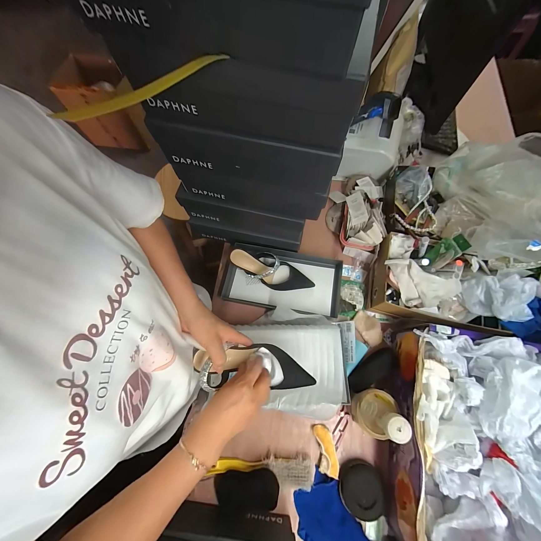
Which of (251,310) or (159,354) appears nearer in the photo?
(159,354)

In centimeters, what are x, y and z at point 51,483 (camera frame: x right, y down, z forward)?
(-17.2, 16.8, 18.4)

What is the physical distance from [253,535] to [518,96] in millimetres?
2030

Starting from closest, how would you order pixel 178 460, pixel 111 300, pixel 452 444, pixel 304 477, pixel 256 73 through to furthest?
pixel 111 300, pixel 256 73, pixel 178 460, pixel 452 444, pixel 304 477

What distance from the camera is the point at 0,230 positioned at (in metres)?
0.16

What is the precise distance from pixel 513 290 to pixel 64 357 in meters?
0.74

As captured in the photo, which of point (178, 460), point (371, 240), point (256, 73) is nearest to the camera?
point (256, 73)

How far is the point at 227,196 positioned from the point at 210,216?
101 millimetres

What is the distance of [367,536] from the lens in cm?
47.6

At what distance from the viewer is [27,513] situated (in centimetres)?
17.5

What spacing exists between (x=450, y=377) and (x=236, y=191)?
0.56m

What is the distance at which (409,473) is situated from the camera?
427 millimetres

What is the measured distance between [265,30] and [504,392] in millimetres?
621

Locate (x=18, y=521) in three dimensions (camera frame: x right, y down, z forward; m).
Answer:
(-0.185, 0.185, 0.172)

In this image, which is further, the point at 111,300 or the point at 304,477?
the point at 304,477

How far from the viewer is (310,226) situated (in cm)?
74.4

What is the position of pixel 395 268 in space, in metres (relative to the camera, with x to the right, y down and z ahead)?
(0.288, -0.004, 0.537)

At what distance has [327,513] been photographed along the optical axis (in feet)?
1.56

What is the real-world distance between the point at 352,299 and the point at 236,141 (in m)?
0.47

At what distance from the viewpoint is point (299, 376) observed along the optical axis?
1.487 ft

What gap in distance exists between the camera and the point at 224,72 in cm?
25.2

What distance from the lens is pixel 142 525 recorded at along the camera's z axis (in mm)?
270

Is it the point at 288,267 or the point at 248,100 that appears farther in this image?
the point at 288,267
